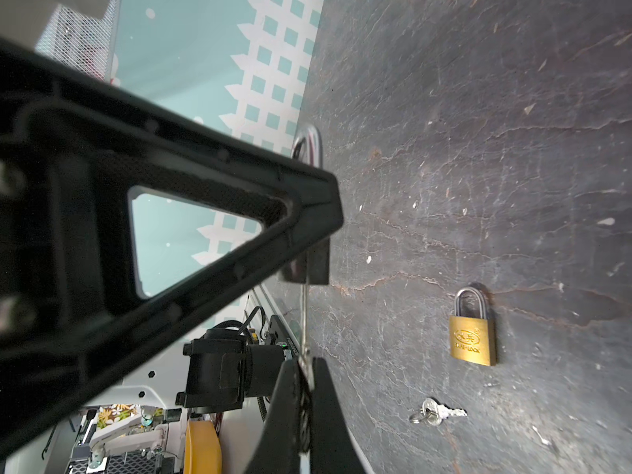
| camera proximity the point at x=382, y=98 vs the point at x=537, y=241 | the point at x=537, y=241 |
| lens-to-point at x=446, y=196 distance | 209 millimetres |
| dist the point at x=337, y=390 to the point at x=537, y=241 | 231 millimetres |
